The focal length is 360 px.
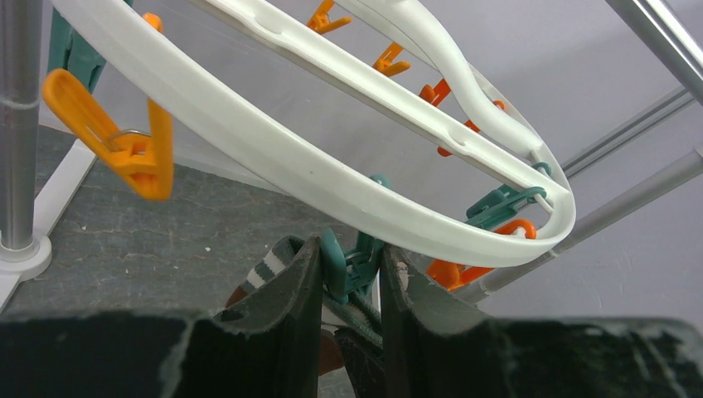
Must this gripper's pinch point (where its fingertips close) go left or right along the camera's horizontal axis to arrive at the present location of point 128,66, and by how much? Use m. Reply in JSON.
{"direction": "left", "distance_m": 0.054}

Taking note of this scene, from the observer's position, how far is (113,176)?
0.528 metres

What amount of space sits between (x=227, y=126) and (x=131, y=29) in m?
0.032

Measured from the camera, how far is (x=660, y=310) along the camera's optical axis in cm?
61.8

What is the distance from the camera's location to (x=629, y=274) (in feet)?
2.186

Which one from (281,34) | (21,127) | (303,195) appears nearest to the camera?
(303,195)

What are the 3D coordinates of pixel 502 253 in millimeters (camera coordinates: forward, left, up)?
(129, -53, -19)

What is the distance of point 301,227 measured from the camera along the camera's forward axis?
68.5 centimetres

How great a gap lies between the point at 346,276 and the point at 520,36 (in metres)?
0.565

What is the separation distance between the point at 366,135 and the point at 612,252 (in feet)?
1.755

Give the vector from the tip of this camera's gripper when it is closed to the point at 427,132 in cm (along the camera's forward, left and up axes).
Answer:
(3.6, -3.8, 5.4)

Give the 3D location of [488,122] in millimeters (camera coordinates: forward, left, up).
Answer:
(251, -92, 55)

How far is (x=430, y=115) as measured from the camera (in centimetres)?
18.1

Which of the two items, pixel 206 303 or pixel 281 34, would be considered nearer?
pixel 281 34

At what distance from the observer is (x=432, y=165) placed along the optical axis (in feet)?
2.480

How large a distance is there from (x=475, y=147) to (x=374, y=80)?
6.9 centimetres

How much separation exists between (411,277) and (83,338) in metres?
0.077

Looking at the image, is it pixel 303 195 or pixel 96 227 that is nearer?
pixel 303 195

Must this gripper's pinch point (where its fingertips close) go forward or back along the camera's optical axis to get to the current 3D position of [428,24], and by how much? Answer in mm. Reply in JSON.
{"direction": "forward", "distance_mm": 65}

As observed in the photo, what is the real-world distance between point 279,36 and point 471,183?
2.426 ft

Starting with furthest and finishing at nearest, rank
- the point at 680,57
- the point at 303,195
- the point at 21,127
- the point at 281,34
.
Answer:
the point at 21,127 → the point at 680,57 → the point at 281,34 → the point at 303,195

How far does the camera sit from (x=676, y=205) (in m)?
0.637

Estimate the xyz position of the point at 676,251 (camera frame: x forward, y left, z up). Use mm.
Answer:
(622, -559, -91)

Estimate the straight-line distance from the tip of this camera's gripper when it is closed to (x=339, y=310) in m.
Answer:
0.029

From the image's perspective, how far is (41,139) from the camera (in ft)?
1.640

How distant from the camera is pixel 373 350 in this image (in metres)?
0.157

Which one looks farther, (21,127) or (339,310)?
(21,127)
